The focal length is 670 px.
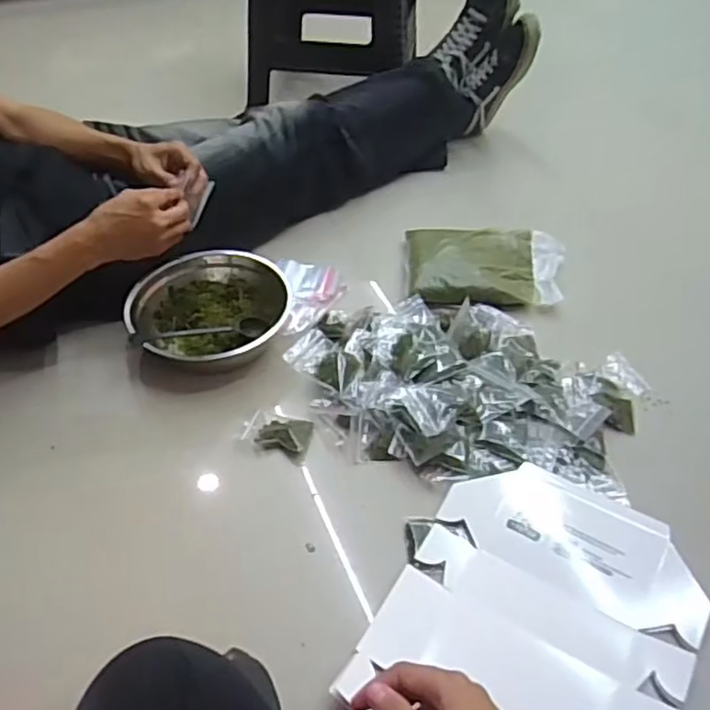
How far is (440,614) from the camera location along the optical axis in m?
0.696

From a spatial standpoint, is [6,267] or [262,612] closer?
[262,612]

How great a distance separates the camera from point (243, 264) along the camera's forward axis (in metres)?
0.974

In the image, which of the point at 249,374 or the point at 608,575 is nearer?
the point at 608,575

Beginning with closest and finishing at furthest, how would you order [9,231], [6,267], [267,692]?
[267,692] → [6,267] → [9,231]

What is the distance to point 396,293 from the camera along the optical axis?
1032mm

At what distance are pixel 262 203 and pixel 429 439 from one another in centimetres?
55.4

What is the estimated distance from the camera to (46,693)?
0.643 m

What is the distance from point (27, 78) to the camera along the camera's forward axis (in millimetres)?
1906

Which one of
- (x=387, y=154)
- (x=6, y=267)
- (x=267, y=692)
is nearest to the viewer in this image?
(x=267, y=692)

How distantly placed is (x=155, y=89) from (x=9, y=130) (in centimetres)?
95.1

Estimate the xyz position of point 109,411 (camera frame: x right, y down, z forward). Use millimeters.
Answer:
(-335, 78, 908)

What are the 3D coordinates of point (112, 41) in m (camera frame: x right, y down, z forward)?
(-0.747, -0.964, 2.069)

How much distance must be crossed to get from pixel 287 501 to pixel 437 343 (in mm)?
300

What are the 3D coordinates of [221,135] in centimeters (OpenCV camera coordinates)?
(-21.5, -35.3, 108.1)

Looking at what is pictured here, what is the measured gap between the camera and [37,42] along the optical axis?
203.9 centimetres

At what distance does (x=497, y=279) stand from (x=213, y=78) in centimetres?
123.2

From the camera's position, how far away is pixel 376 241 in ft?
3.847

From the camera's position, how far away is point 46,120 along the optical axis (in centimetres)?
100.4

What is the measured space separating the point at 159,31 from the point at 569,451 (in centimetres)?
192.7

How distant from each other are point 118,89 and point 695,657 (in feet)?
6.215

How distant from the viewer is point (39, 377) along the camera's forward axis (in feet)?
3.095

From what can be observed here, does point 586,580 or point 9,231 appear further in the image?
point 9,231
